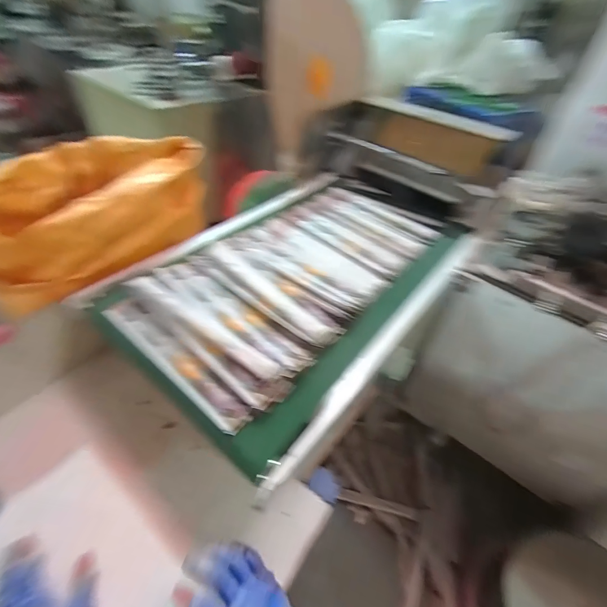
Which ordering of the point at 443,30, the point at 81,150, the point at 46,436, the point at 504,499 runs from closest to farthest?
1. the point at 46,436
2. the point at 81,150
3. the point at 504,499
4. the point at 443,30

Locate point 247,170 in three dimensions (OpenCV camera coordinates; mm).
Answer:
(-253, -599, 1504)

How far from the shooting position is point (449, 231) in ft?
2.44

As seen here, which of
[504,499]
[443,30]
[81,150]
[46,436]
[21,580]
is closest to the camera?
[21,580]

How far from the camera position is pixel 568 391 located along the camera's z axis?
0.68m

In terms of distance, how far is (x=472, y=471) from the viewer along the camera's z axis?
3.065 ft

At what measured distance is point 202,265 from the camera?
573mm

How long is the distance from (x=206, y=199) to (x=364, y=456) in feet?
3.76

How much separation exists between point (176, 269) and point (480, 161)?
0.78 meters

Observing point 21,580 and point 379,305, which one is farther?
point 379,305

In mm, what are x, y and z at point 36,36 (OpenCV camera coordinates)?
(-1507, -1511, 1887)

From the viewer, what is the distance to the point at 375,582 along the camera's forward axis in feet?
2.62

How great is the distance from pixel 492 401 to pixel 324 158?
0.74 meters

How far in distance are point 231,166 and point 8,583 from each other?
1.40 meters

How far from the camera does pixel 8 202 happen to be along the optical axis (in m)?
0.68

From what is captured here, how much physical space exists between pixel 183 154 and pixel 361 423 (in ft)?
2.85

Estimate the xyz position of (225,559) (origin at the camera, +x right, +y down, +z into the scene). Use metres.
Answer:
(-0.085, 0.279, 0.363)

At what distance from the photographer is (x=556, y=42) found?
1876 millimetres

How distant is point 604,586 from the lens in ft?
2.15

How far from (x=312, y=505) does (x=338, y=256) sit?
42.0 cm

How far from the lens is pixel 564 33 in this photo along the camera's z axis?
1.83 metres

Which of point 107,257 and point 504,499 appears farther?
point 504,499

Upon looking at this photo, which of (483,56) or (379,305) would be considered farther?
(483,56)
